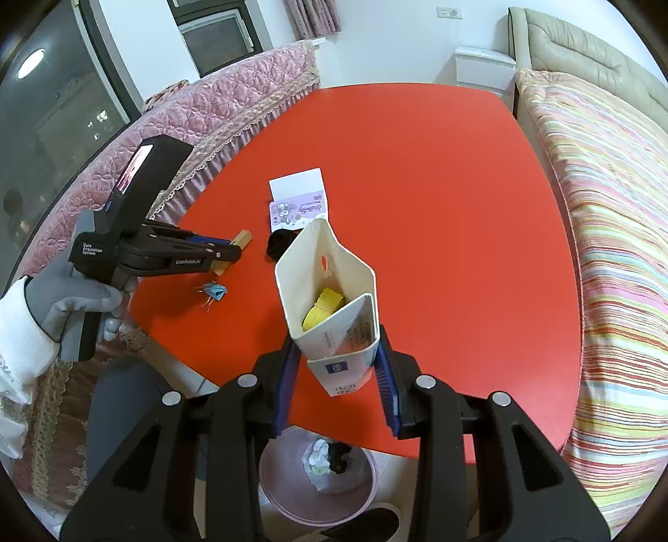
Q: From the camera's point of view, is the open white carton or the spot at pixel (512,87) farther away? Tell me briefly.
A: Looks like the spot at pixel (512,87).
